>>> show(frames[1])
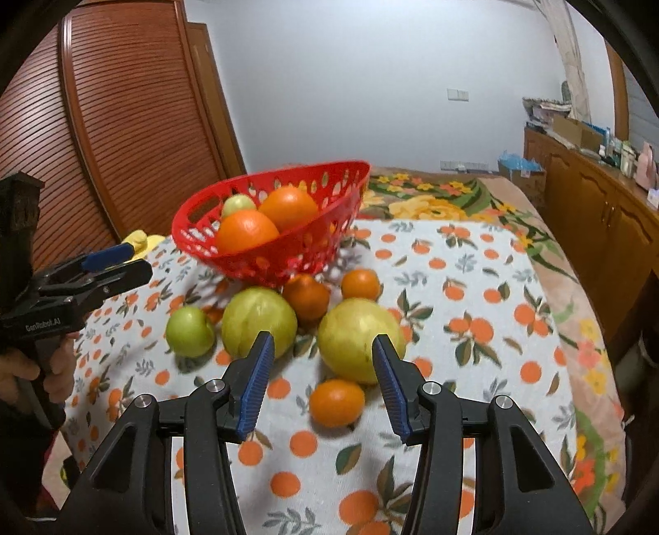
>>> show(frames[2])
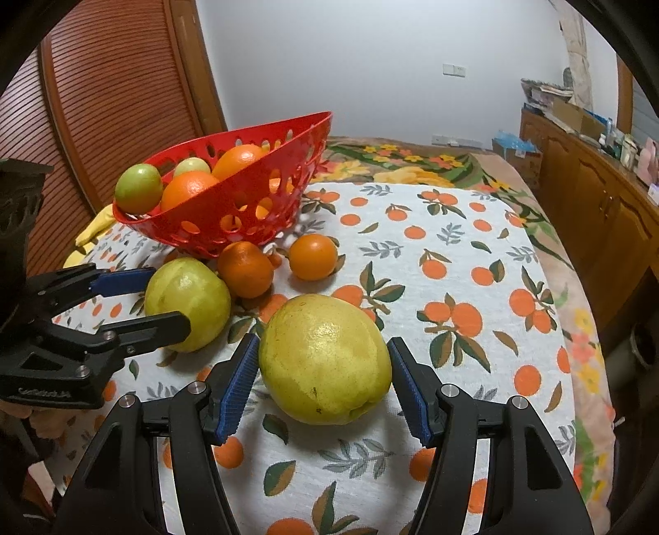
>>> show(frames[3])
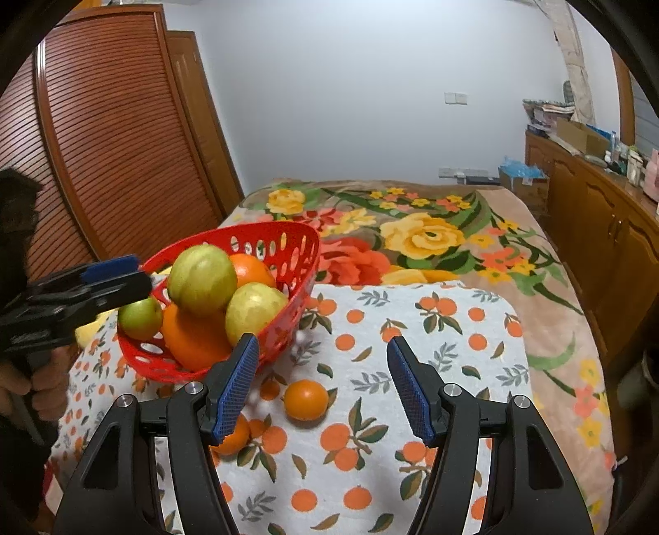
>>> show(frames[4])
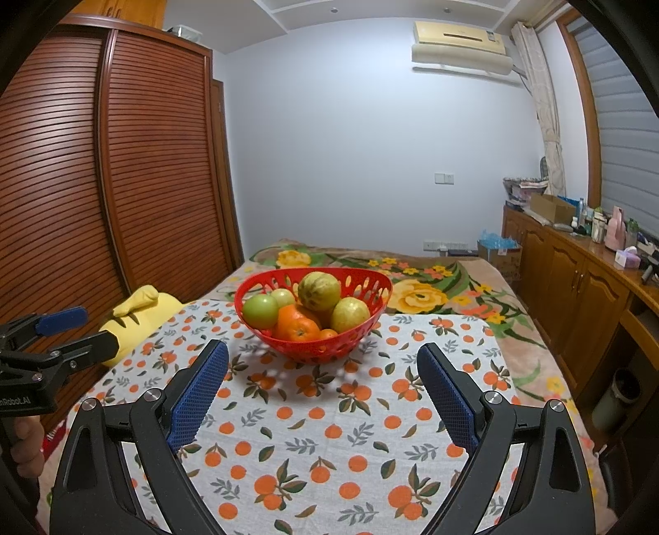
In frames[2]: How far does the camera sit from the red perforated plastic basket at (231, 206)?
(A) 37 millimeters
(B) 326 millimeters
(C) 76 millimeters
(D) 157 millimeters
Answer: D
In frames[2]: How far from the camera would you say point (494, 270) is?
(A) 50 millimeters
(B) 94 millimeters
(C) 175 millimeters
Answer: C
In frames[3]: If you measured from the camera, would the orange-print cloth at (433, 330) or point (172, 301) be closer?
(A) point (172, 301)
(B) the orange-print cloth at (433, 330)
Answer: A
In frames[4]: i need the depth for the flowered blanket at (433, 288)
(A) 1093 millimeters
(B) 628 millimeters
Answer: A
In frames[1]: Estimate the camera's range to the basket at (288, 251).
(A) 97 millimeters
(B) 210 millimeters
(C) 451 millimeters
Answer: B
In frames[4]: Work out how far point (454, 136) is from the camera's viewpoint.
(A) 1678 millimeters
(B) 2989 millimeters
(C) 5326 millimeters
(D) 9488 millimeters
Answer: A
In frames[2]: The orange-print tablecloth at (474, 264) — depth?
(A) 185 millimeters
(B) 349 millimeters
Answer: A
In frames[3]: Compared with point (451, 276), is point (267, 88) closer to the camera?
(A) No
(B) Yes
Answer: A
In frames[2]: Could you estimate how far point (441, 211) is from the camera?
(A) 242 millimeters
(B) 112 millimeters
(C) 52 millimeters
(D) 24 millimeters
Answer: A
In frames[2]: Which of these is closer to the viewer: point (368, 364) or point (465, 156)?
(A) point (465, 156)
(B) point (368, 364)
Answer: B
